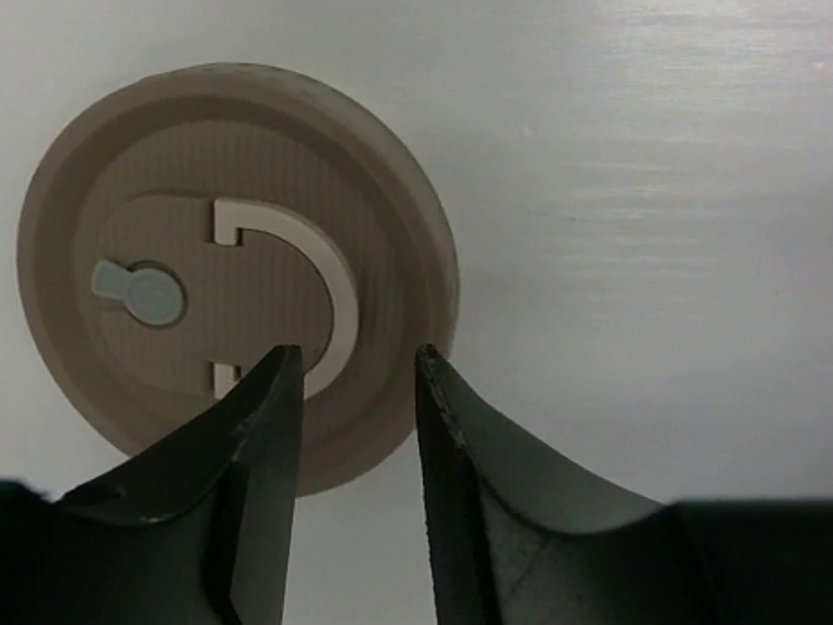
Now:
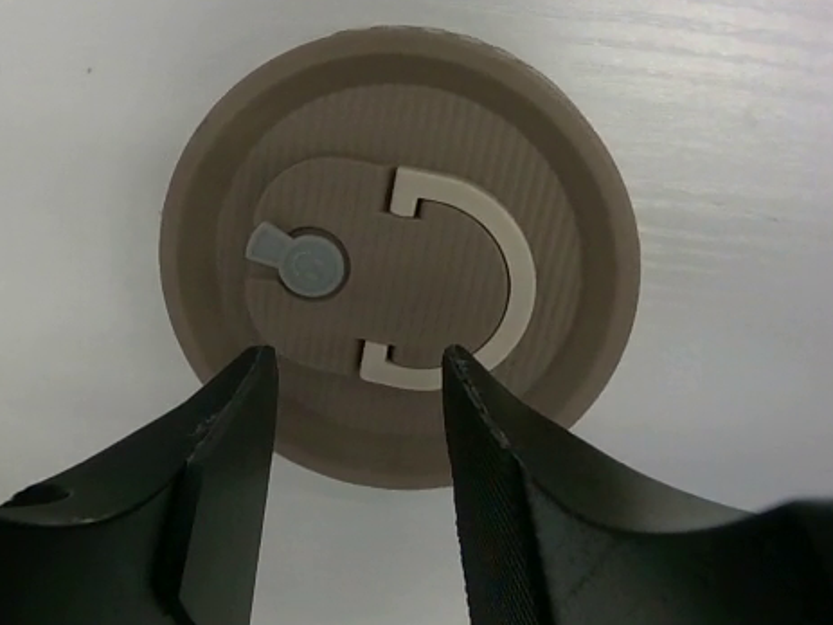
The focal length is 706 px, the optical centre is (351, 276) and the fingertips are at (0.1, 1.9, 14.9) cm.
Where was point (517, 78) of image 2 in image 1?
[304, 109]
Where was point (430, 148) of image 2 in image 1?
[243, 179]
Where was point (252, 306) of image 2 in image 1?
[109, 337]
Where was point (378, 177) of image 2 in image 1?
[198, 210]
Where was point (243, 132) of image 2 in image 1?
[75, 179]
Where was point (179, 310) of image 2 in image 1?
[47, 345]
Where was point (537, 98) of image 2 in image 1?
[325, 127]
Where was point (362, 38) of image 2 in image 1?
[164, 82]
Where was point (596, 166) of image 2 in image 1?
[391, 186]
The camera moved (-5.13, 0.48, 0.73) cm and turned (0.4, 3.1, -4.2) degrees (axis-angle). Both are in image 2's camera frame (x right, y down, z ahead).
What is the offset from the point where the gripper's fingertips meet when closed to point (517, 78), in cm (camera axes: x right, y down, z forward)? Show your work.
In image 1: (304, 109)
Lens distortion: small
Corrected for the turn = (304, 109) rotated by (-0.4, -3.1, 4.2) degrees = (278, 109)
Shift in x = 278 - 517 = -239 px
Pixels from centre = 278 - 351 = -73 px
Depth = (focal length × move right - pixels from centre × move ahead) / shift = (706 × (-5.13) - (-73) × 0.73) / (-239) = (-3621.78 - (-53.29)) / (-239) = -3568.49 / (-239) = 14.9 cm
Right of the camera = (x - centre x) × depth / focal length = (517 - 351) × 14.9 / 706 = 3.5 cm
Down from the camera = (y - centre y) × depth / focal length = (78 - 276) × 14.9 / 706 = -4.2 cm
Offset = (right, down, depth) - fingertips = (3.5, -4.2, 14.9) - (0.1, 1.9, 14.9) = (3.4, -6.1, 0.0) cm
Is that point where the fingertips would close? no
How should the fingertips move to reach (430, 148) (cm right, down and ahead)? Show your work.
In image 1: (243, 179)
Lens distortion: small
Corrected for the turn = (243, 179) rotated by (-0.4, -3.1, 4.2) degrees = (211, 174)
Shift in x = 211 - 430 = -219 px
Pixels from centre = 211 - 351 = -140 px
Depth = (focal length × move right - pixels from centre × move ahead) / shift = (706 × (-5.13) - (-140) × 0.73) / (-219) = (-3621.78 - (-102.2)) / (-219) = -3519.58 / (-219) = 16.1 cm
Right of the camera = (x - centre x) × depth / focal length = (430 - 351) × 16.1 / 706 = 1.8 cm
Down from the camera = (y - centre y) × depth / focal length = (148 - 276) × 16.1 / 706 = -2.9 cm
Offset = (right, down, depth) - fingertips = (1.8, -2.9, 16.1) - (0.1, 1.9, 14.9) = (1.7, -4.8, 1.2) cm
Is that point where the fingertips would close? no
